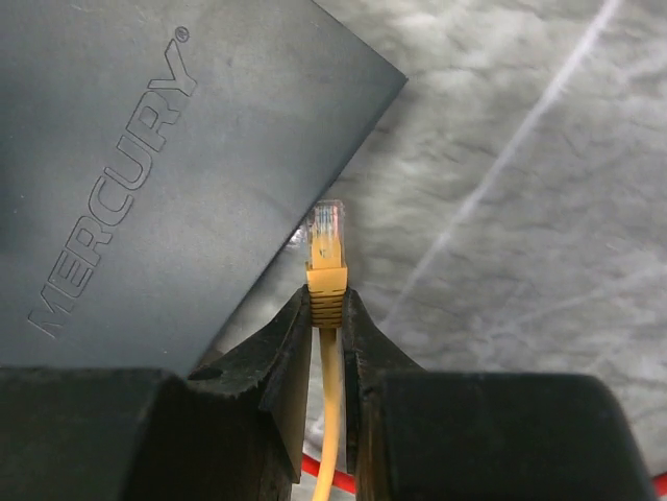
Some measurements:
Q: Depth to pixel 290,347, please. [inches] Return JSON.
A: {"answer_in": 3.6}
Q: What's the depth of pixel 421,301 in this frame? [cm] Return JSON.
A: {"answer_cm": 14.9}
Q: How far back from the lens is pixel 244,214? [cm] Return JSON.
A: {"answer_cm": 11.9}
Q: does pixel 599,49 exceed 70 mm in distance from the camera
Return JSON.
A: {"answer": true}
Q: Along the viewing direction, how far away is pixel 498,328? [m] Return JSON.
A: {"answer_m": 0.149}
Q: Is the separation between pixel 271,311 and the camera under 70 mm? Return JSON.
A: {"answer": false}
